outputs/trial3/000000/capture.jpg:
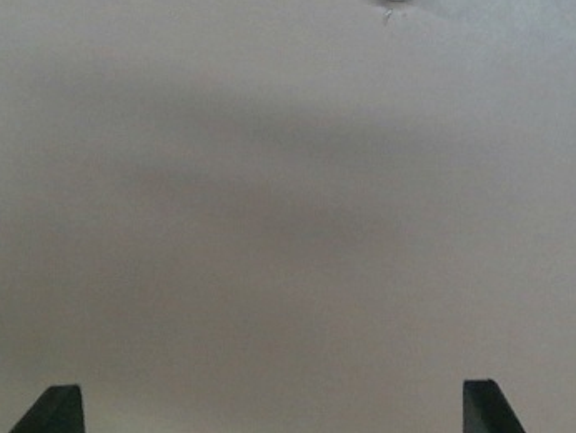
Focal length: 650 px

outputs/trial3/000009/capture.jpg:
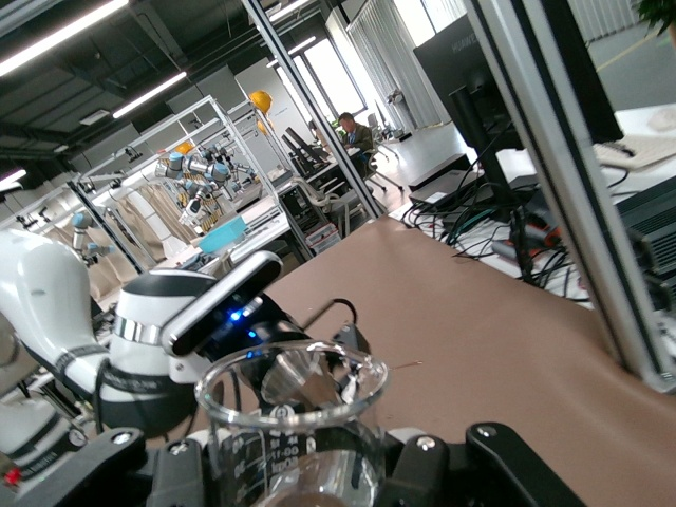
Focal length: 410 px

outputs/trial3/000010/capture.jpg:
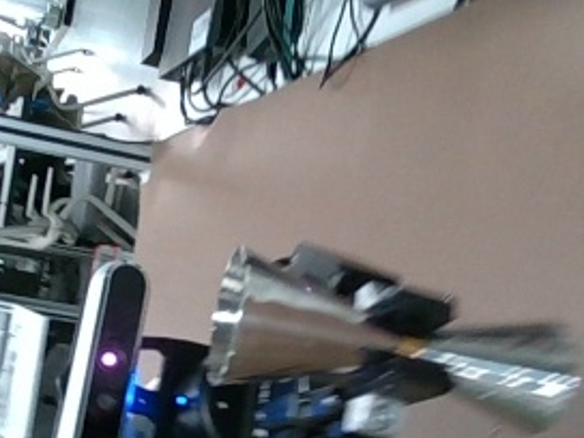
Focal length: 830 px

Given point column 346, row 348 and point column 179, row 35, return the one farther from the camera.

I think point column 179, row 35.

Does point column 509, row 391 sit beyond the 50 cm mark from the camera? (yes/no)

No.

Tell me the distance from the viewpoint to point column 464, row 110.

66.6 cm, roughly.

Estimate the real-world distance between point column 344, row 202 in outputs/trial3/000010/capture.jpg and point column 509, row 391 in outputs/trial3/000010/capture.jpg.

54.1 cm

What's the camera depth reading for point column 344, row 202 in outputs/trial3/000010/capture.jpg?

81.0 cm or so.

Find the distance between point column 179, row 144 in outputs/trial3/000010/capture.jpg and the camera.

I'd estimate 133.8 cm.

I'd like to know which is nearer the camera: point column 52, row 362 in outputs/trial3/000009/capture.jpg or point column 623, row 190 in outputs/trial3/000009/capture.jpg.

Point column 52, row 362 in outputs/trial3/000009/capture.jpg.

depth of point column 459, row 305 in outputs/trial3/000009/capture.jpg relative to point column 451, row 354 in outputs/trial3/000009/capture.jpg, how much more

Depth difference is 10.3 cm.

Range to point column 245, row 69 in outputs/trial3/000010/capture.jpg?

Somewhere near 110.8 cm.

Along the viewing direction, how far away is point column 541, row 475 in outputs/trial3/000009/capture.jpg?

Around 9.0 cm.

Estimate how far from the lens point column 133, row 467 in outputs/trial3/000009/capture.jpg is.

About 10.0 cm from the camera.

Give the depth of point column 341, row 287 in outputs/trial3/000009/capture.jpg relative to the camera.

Roughly 115.9 cm from the viewpoint.

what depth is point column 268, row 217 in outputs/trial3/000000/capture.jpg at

Depth: 64.3 cm.

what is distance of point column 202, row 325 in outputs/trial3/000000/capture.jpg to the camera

About 68.9 cm.

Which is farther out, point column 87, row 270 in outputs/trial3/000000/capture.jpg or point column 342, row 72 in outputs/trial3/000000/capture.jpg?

I think point column 87, row 270 in outputs/trial3/000000/capture.jpg.

